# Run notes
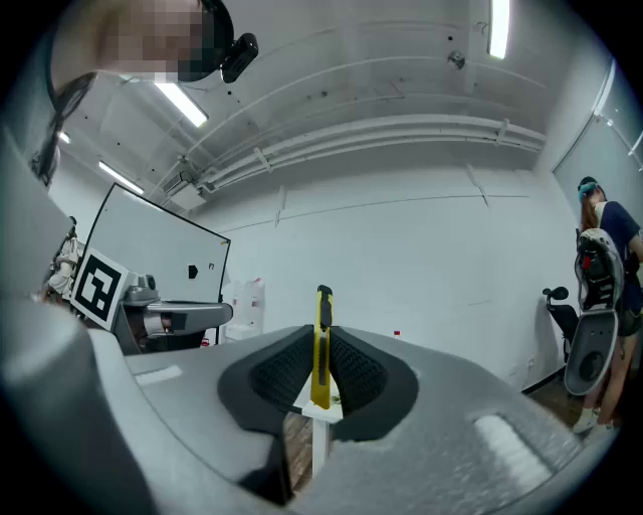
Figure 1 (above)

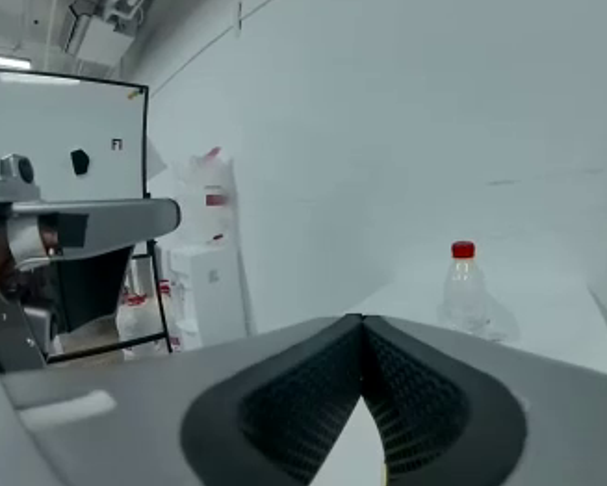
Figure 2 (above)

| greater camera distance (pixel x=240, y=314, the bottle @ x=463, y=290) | pixel x=240, y=314 |
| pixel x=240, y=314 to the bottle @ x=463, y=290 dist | 1.4 m |
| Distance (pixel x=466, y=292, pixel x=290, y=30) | 1.3 m |
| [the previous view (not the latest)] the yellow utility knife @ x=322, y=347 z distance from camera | 0.1 m |
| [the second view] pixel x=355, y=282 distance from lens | 1.0 m |
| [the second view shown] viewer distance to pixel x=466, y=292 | 0.3 m |
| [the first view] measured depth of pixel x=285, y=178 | 2.0 m |
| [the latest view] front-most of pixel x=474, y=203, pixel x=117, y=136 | pixel x=474, y=203 |
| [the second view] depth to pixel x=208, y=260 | 1.4 m |
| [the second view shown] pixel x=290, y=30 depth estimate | 1.0 m |
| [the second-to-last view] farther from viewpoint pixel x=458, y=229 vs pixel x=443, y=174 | pixel x=443, y=174 |
